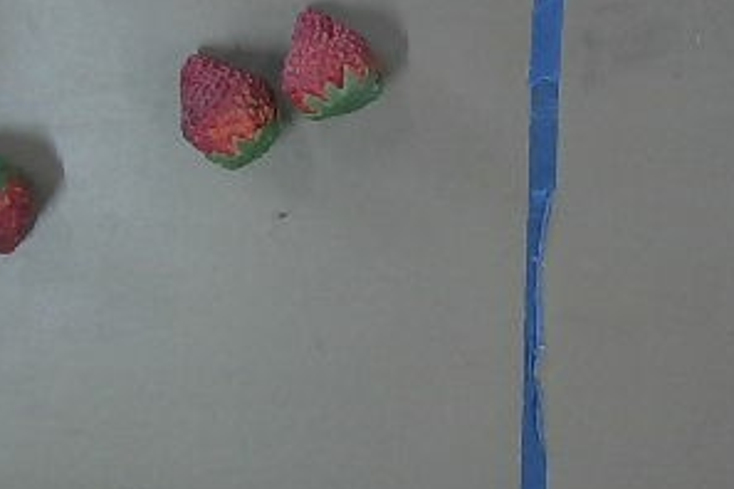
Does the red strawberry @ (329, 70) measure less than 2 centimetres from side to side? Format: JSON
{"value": false}
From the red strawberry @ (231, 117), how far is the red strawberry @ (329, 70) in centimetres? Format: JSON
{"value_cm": 3.5}
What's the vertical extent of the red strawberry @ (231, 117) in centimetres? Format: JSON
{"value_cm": 2.7}
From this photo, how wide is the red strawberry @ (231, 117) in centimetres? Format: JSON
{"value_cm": 2.9}
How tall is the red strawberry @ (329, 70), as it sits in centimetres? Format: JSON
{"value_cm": 3.0}
